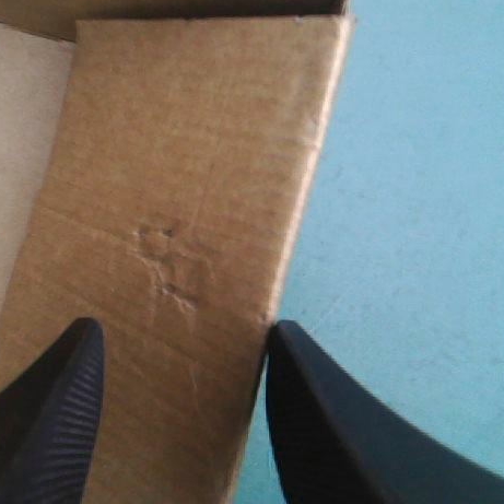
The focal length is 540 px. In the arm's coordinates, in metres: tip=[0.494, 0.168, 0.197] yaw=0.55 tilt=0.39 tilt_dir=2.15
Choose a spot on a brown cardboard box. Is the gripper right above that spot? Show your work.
Brown cardboard box: at (166, 213)
Where the gripper would land: (184, 346)
Offset right in the picture: about -0.006 m
Offset up in the picture: about 0.033 m
Picture right, in the arm's axes = (cos(yaw), sin(yaw)) = (cos(0.55), sin(0.55)) = (0.853, 0.523)
Picture up, in the arm's axes = (-sin(yaw), cos(yaw)) = (-0.523, 0.853)
Move = offset right * picture right + offset up * picture up = -0.006 * (0.853, 0.523) + 0.033 * (-0.523, 0.853) = (-0.022, 0.025) m
New position = tip + move = (0.494, 0.168) + (-0.022, 0.025) = (0.472, 0.193) m
Length of the move = sqrt((-0.022)^2 + 0.025^2) = 0.033 m
Lined up (within 0.02 m)? 0.033 >= 0.02, so no
